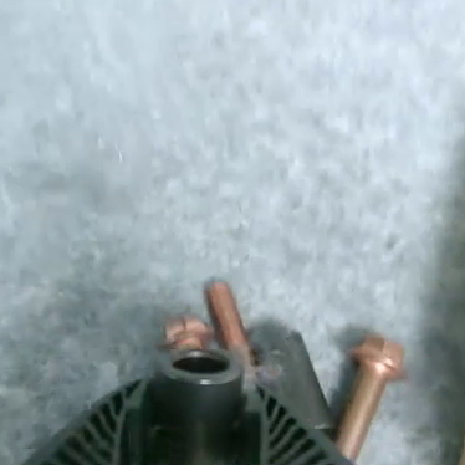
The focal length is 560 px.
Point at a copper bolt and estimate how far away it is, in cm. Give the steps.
Pixel: (379, 357)
Edge pixels: (363, 441), (382, 337)
Size in pixels = sqrt((382 - 363)**2 + (441 - 337)**2) = 106 px
Physical size ~ 3.3 cm
Distance = focal length * physical size / size in pixels = 560 * 3.3 / 106 = 17.4 cm
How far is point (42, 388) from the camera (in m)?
0.19
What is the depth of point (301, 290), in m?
0.20
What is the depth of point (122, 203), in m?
0.22
